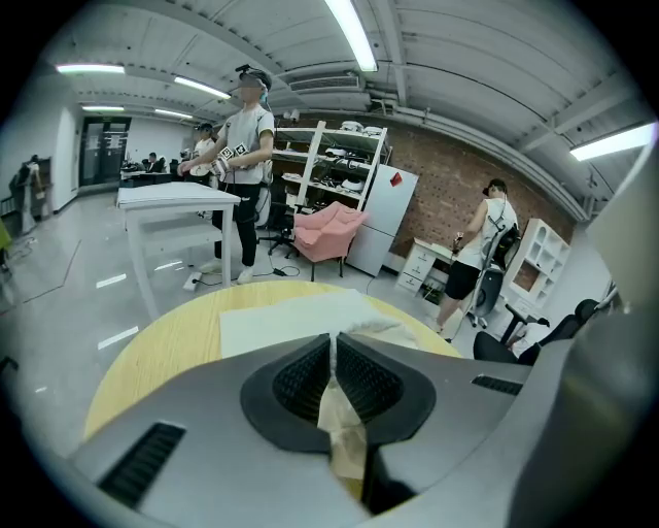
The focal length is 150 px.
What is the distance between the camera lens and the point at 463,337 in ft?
5.048

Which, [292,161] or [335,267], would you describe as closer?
[335,267]

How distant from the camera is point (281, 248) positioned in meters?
2.313

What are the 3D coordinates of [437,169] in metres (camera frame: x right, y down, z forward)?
(1.761, -1.532, 2.091)

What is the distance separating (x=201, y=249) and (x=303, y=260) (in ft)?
4.425

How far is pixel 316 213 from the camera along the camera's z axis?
2099mm

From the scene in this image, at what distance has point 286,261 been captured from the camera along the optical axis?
2.006 m

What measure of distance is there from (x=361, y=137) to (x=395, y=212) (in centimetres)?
120.6

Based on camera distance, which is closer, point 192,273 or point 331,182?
point 192,273

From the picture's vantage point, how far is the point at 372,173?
1.919m

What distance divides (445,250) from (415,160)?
1591mm

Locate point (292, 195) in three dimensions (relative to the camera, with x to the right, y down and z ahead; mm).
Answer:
(-720, -1224, 2725)

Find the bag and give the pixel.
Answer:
[344,423]

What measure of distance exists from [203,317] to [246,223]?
1.308m

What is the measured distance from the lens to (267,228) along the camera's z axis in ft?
9.411

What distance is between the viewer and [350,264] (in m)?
2.506

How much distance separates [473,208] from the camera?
1998 mm

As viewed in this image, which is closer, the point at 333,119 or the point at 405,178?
the point at 405,178
